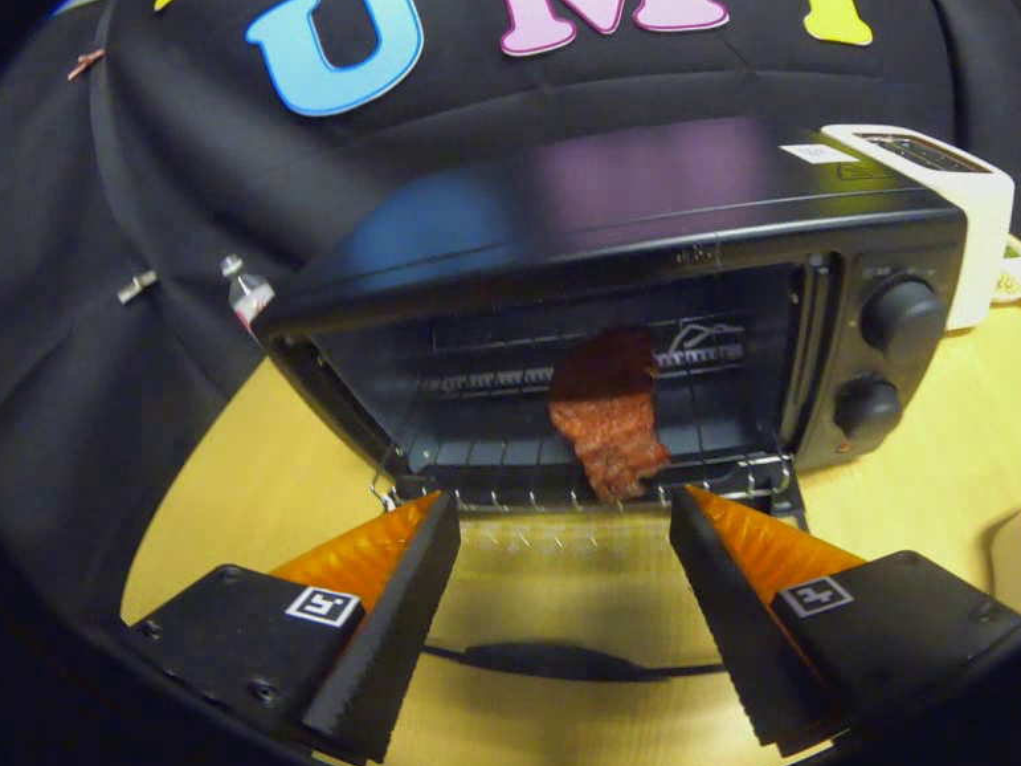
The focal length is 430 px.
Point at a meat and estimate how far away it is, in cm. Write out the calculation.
Location: (608, 419)
Edges: (552, 424), (655, 409)
Apparent size = sqrt((655 - 552)^2 + (424 - 409)^2) = 104 px
True size ≈ 5.1 cm
Depth = focal length * true size / apparent size = 430 * 5.1 / 104 = 21.1 cm
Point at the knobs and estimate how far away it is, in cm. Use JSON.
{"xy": [899, 317], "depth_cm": 12.1}
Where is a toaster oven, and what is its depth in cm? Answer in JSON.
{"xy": [491, 227], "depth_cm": 17.4}
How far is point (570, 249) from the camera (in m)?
0.136
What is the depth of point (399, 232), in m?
0.208
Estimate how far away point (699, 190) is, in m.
0.154
